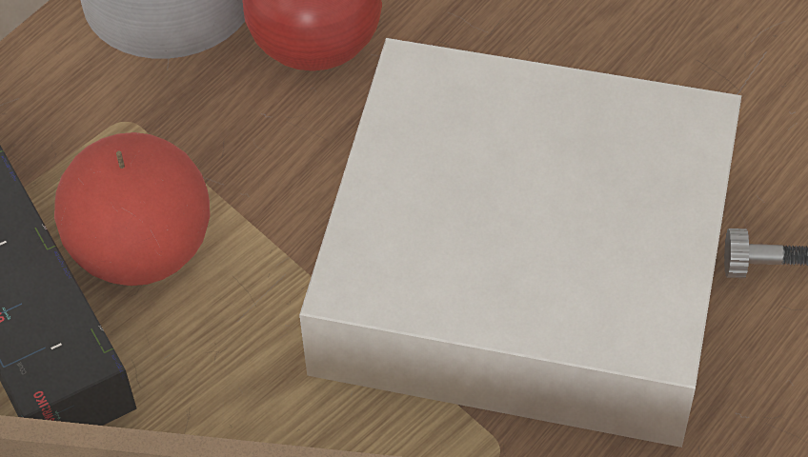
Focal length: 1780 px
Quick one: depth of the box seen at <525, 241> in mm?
816 millimetres from the camera.
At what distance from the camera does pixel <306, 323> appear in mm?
I'd estimate 801 millimetres.
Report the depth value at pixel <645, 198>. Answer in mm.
Somewhere near 828 millimetres.
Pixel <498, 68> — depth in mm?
Somewhere near 876 millimetres.
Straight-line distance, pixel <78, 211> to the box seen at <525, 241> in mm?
Roughly 207 millimetres in a straight line.
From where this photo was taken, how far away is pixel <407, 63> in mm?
879 millimetres or so.
